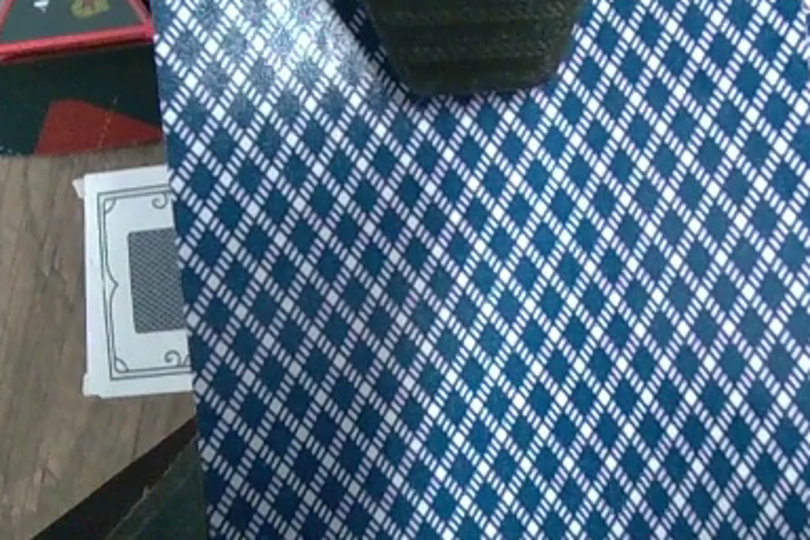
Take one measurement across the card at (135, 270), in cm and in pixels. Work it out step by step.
Real size ≈ 6.4 cm
Endpoints: (133, 170), (138, 395)
Size in the image = √((138 − 133)² + (395 − 170)²) = 225 px
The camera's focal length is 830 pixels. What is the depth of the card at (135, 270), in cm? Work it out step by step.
Depth = focal length × real size ÷ size in the image = 830 × 6.4 ÷ 225 = 23.6 cm
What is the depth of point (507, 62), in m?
0.07
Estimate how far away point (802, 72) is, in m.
0.07
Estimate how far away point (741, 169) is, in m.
0.07
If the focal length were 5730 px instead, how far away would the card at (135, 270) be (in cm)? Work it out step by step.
Depth = focal length × real size ÷ size in the image = 5730 × 6.4 ÷ 225 = 163.0 cm
